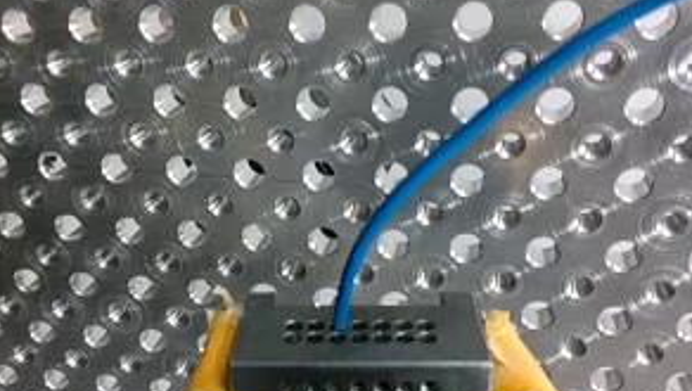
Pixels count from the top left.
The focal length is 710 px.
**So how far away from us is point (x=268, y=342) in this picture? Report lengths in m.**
0.115 meters

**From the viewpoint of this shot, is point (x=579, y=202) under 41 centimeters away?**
yep

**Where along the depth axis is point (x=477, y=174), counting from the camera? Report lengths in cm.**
18.5 centimeters

